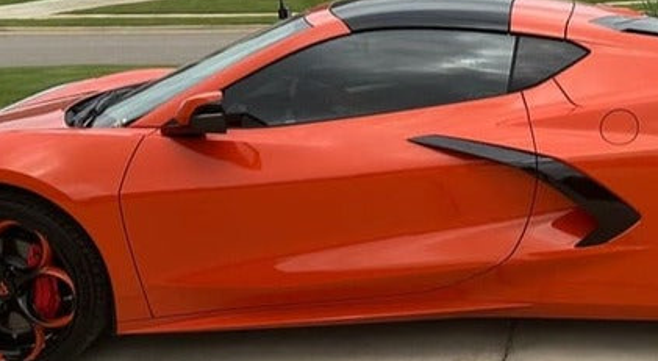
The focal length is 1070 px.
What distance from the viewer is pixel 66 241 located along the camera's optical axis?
13.0 ft

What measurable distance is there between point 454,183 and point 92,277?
134 centimetres

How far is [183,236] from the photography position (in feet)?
12.7

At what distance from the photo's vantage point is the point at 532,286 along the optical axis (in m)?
3.79

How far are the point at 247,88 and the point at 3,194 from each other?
934 mm

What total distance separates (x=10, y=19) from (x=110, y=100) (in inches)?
902

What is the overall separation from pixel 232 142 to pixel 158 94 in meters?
0.51

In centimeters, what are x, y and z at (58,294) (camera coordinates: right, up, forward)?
(-97, -41, 405)

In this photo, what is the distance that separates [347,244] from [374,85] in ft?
1.93

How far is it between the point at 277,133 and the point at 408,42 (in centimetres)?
59

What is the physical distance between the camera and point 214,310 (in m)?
3.99

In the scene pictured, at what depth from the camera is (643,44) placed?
3.80 metres

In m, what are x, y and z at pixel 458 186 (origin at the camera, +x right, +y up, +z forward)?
(0.45, -0.02, 3.72)

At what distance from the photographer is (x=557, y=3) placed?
4.32 metres

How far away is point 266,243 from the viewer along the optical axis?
152 inches

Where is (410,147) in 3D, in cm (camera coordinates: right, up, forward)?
(29, 12, 374)

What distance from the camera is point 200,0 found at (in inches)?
1096

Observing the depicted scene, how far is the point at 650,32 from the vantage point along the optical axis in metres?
3.90
